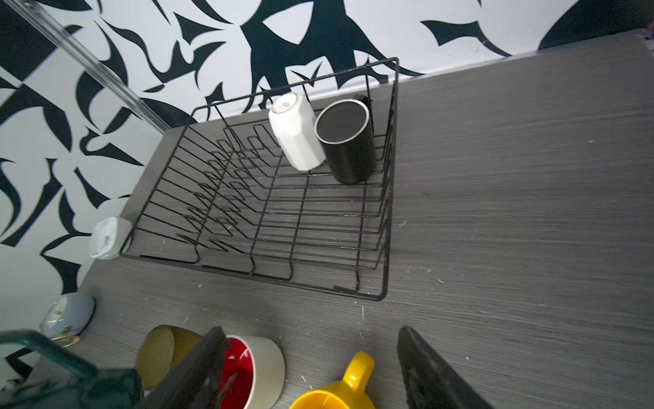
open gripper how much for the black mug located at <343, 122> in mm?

Approximately 76 mm.

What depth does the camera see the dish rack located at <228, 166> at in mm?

That's 581 mm.

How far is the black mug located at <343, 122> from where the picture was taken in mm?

Roughly 326 mm.

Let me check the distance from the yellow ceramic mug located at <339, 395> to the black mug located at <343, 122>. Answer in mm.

About 298 mm, straight-line.

